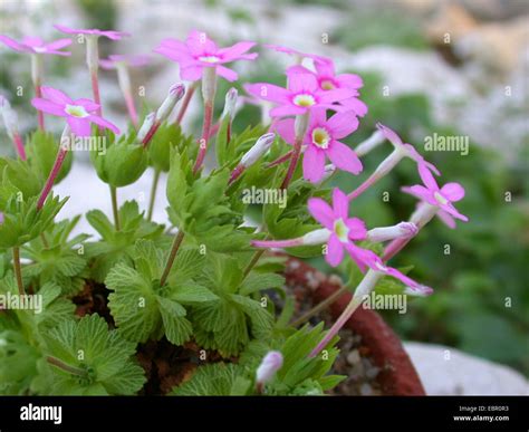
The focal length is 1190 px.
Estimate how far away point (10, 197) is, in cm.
30.2
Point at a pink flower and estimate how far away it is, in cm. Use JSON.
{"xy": [299, 95], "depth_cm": 29.5}
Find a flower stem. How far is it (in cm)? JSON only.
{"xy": [349, 308], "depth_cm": 30.9}
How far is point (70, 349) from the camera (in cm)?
30.1
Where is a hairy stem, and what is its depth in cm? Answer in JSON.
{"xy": [204, 135], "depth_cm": 31.1}
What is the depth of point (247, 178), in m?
0.311
